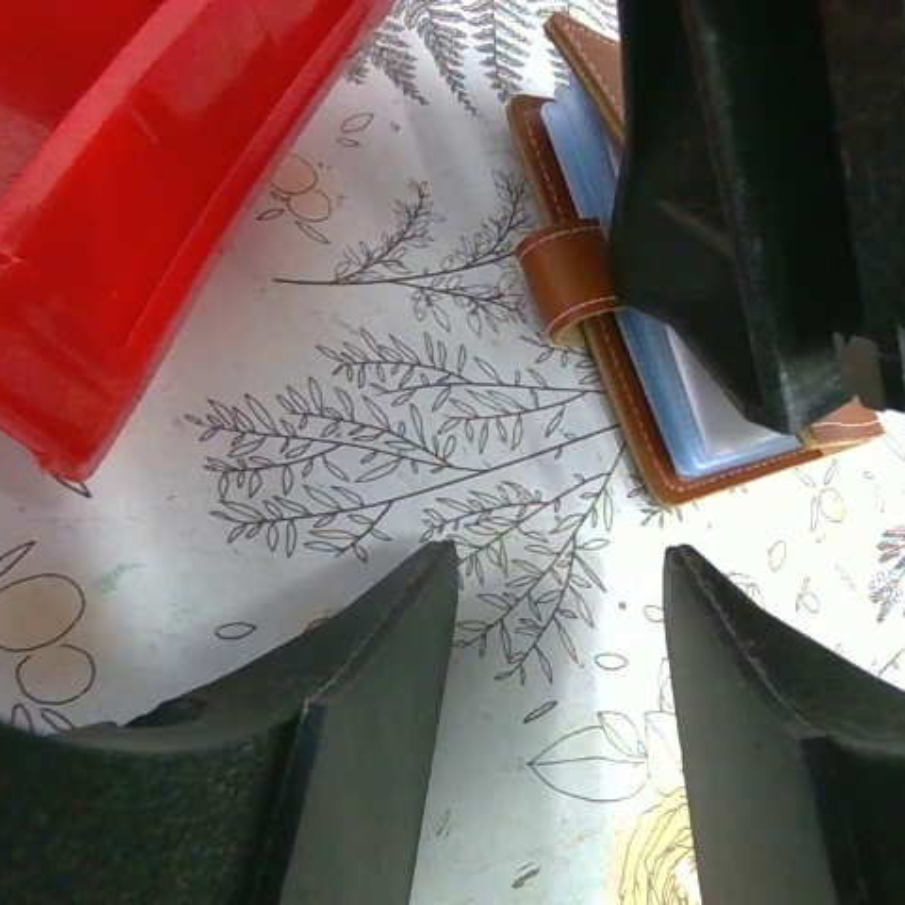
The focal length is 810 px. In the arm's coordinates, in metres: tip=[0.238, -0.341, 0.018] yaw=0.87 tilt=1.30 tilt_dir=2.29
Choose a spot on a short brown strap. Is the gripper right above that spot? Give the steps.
Short brown strap: pixel (560, 253)
Spot straight below the gripper: (561, 563)
Error right in the image ≈ -0.002 m
Error up in the image ≈ 0.065 m
Image right, in the arm's axes = (cos(yaw), sin(yaw)) = (cos(0.87), sin(0.87)) = (0.645, 0.764)
Image up, in the arm's axes = (-sin(yaw), cos(yaw)) = (-0.764, 0.645)
Move = error right · image right + error up · image up = -0.002 · (0.645, 0.764) + 0.065 · (-0.764, 0.645) = (-0.051, 0.040) m
Target = tip + move = (0.238, -0.341) + (-0.051, 0.040) = (0.187, -0.301) m
Distance to move = √((-0.051)² + 0.040²) = 0.065 m
Lined up (within 0.02 m)? 0.065 ≥ 0.02, so no
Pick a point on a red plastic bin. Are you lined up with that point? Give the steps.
Red plastic bin: pixel (106, 98)
Spot straight below the gripper: (561, 563)
Error right in the image ≈ -0.083 m
Error up in the image ≈ 0.043 m
Image right, in the arm's axes = (cos(yaw), sin(yaw)) = (cos(0.87), sin(0.87)) = (0.645, 0.764)
Image up, in the arm's axes = (-sin(yaw), cos(yaw)) = (-0.764, 0.645)
Move = error right · image right + error up · image up = -0.083 · (0.645, 0.764) + 0.043 · (-0.764, 0.645) = (-0.086, -0.036) m
Target = tip + move = (0.238, -0.341) + (-0.086, -0.036) = (0.152, -0.377) m
Distance to move = √((-0.086)² + (-0.036)²) = 0.093 m
Lined up (within 0.02 m)? 0.093 ≥ 0.02, so no
